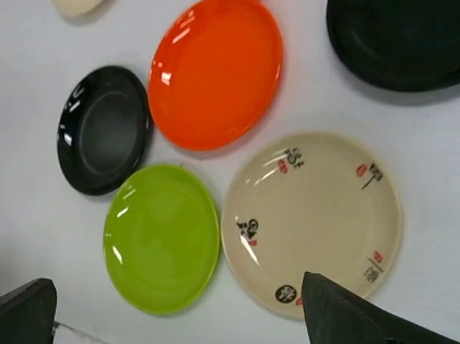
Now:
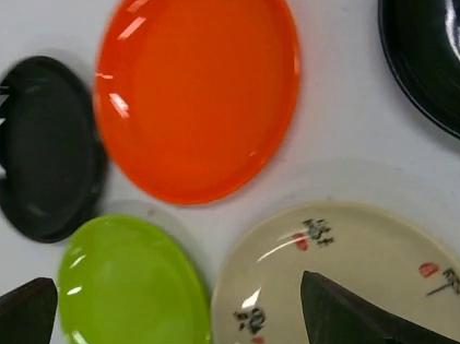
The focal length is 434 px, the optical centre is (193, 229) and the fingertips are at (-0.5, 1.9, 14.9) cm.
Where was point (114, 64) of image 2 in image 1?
[166, 57]
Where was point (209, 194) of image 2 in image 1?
[222, 141]
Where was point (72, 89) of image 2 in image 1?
[131, 83]
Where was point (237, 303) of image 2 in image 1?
[239, 215]
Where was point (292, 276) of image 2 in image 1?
[276, 193]
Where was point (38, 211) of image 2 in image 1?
[95, 171]
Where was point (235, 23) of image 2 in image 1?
[245, 32]
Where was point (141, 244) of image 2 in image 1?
[173, 183]
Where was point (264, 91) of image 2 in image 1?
[260, 73]
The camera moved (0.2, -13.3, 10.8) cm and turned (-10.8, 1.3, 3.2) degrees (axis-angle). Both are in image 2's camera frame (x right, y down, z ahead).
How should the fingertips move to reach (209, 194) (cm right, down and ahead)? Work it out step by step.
Same point in image 1: (222, 141)
Lens distortion: small
Without the rotation = (222, 141) rotated by (10.8, -1.3, -3.2) degrees = (206, 50)
Disparity in y = 50 - 194 = -144 px
Pixels from centre = 50 - 229 = -179 px
Depth = (focal length * move down - pixels from centre * move ahead) / disparity = (434 * (-13.3) - (-179) * 10.8) / (-144) = (-5772.2 - (-1933.2)) / (-144) = -3839 / (-144) = 26.7 cm
Right of the camera = (x - centre x) * depth / focal length = (209 - 193) * 26.7 / 434 = 1.0 cm
Down from the camera = (y - centre y) * depth / focal length = (194 - 229) * 26.7 / 434 = -2.2 cm
From the fingertips = (right, down, depth) - fingertips = (1.0, -2.2, 26.7) - (-0.5, 1.9, 14.9) = (1.5, -4.1, 11.8) cm
Between the fingers? no
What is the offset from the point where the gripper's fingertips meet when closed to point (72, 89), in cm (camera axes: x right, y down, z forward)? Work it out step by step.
Same point in image 1: (131, 83)
Lens distortion: small
Without the rotation = (131, 83) rotated by (10.8, -1.3, -3.2) degrees = (104, -12)
Disparity in y = -12 - 89 = -101 px
Pixels from centre = -12 - 229 = -241 px
Depth = (focal length * move down - pixels from centre * move ahead) / disparity = (434 * (-13.3) - (-241) * 10.8) / (-101) = (-5772.2 - (-2602.8)) / (-101) = -3169.4 / (-101) = 31.4 cm
Right of the camera = (x - centre x) * depth / focal length = (72 - 193) * 31.4 / 434 = -8.8 cm
Down from the camera = (y - centre y) * depth / focal length = (89 - 229) * 31.4 / 434 = -10.1 cm
From the fingertips = (right, down, depth) - fingertips = (-8.8, -10.1, 31.4) - (-0.5, 1.9, 14.9) = (-8.3, -12.0, 16.5) cm
Between the fingers? no
